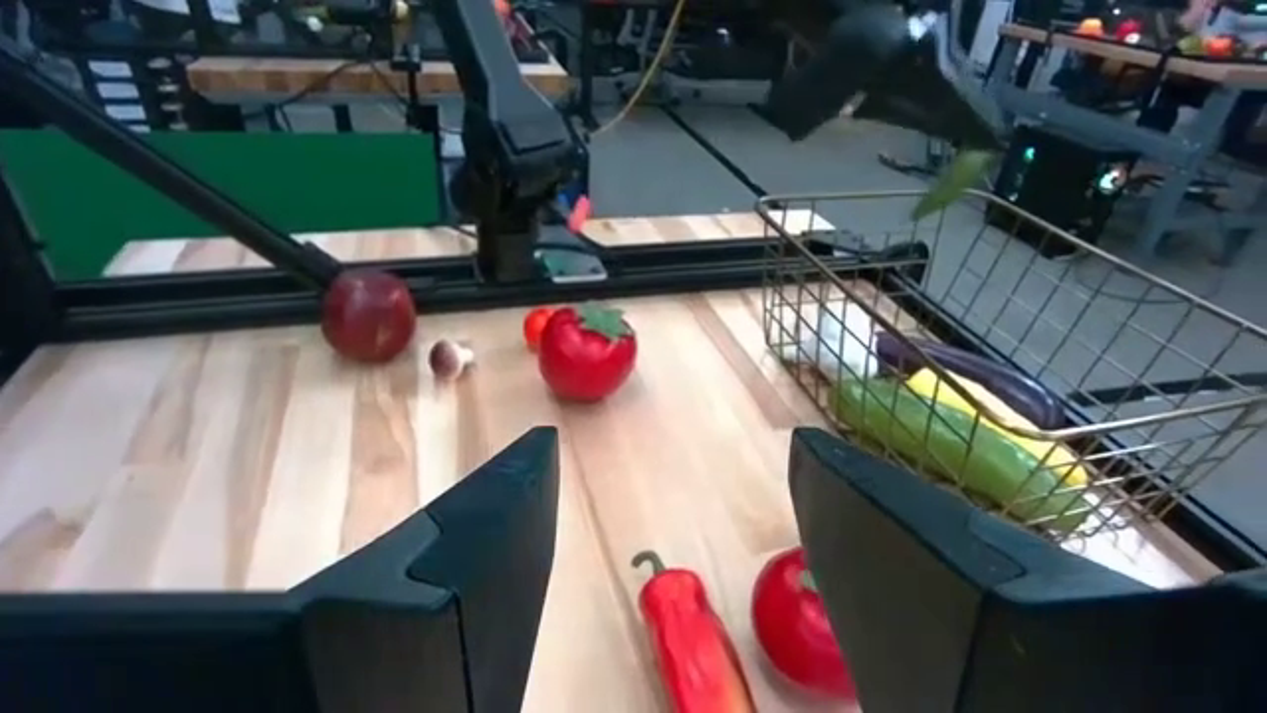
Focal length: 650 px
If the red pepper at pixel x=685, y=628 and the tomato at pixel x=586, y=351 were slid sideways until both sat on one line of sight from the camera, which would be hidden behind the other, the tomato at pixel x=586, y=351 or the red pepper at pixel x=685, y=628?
the tomato
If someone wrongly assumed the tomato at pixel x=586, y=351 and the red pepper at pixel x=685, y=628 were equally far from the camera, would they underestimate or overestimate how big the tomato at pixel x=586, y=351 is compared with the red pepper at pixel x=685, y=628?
underestimate
